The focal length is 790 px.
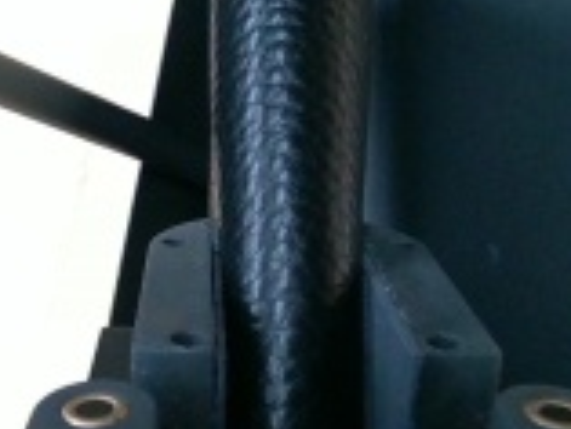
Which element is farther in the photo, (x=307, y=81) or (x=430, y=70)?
(x=430, y=70)

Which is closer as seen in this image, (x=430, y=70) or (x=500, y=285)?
(x=500, y=285)

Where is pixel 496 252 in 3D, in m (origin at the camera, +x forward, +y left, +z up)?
(0.194, -0.049, -0.009)

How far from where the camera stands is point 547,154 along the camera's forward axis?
0.629 ft

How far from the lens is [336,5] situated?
0.098 metres

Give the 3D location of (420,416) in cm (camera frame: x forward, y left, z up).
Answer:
(7.8, -1.3, -2.0)

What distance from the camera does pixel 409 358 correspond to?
7.8 centimetres

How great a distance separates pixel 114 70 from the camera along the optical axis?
295 millimetres

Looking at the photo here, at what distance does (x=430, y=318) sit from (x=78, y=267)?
0.220 m

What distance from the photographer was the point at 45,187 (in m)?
0.306

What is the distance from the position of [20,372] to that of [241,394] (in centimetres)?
22.8

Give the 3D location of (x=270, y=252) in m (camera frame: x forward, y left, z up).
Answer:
(0.091, 0.002, -0.004)

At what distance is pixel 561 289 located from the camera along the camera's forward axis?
0.183 meters

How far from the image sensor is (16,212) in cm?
31.3

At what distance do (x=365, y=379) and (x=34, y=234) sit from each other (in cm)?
23.9

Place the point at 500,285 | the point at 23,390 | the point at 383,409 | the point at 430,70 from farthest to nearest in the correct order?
the point at 23,390, the point at 430,70, the point at 500,285, the point at 383,409

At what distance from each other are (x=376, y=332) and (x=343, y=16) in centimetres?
3.9

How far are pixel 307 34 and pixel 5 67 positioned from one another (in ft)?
0.334

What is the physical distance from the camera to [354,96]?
9.9 centimetres

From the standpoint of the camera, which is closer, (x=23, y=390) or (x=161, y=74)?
(x=161, y=74)

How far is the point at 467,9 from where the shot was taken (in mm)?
212

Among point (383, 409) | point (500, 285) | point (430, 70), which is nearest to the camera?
point (383, 409)
